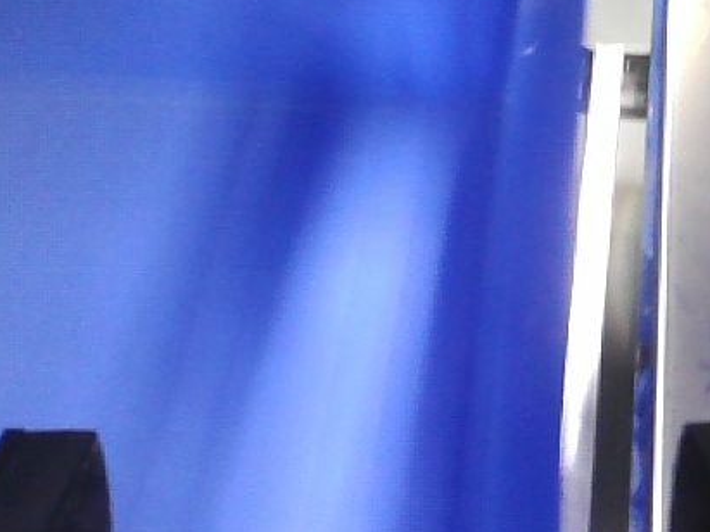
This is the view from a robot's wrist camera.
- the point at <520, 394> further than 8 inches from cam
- Nope
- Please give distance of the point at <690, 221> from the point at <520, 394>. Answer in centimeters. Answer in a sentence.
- Measured in 3D, the distance from the point at <690, 221> to the point at <520, 394> is 20.1 centimeters.
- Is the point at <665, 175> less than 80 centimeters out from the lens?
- Yep
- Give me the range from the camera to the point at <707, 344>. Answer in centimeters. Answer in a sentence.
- The camera sees the point at <707, 344> at a depth of 29.4 centimeters.
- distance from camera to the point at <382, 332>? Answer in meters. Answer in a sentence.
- The point at <382, 332> lies at roughly 0.337 meters from the camera.
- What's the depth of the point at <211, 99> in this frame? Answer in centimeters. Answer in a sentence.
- From where the picture was taken, the point at <211, 99> is about 40.0 centimeters away.
